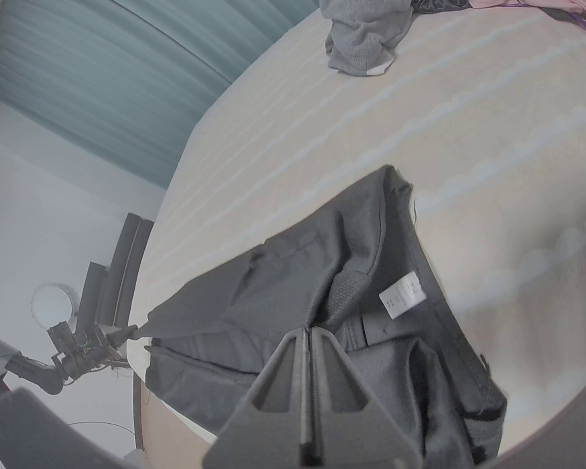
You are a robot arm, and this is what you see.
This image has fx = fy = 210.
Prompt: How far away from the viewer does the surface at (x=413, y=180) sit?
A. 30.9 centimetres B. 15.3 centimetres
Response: B

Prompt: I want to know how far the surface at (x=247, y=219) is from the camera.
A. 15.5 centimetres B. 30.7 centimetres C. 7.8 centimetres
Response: B

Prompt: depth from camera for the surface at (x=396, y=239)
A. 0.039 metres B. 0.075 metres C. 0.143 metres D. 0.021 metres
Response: C

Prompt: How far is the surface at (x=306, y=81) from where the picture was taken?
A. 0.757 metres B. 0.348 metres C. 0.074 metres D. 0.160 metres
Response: B

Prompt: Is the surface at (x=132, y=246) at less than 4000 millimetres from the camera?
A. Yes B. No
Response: A

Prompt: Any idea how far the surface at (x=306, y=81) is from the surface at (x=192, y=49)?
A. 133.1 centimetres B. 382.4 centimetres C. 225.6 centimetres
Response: A

